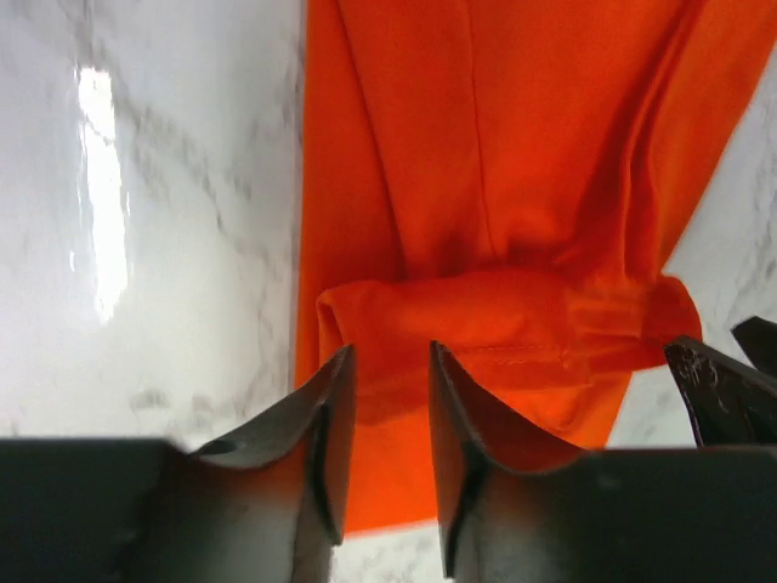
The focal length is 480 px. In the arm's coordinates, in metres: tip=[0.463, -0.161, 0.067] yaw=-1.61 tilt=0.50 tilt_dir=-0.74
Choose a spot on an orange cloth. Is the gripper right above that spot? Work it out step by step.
Orange cloth: pixel (511, 157)
Going straight down, the gripper lands at: (361, 305)
Gap right in the picture: about 0.061 m
Gap up in the picture: about 0.047 m
Picture right, in the arm's axes = (cos(yaw), sin(yaw)) = (cos(-1.61), sin(-1.61)) = (-0.039, -0.999)
Picture up, in the arm's axes = (-sin(yaw), cos(yaw)) = (0.999, -0.039)
Move = gap right * picture right + gap up * picture up = 0.061 * (-0.039, -0.999) + 0.047 * (0.999, -0.039) = (0.045, -0.063) m
Target = tip + move = (0.463, -0.161) + (0.045, -0.063) = (0.508, -0.224) m
Length of the move = sqrt(0.045^2 + (-0.063)^2) = 0.077 m
Lined up (within 0.02 m)? 0.077 >= 0.02, so no
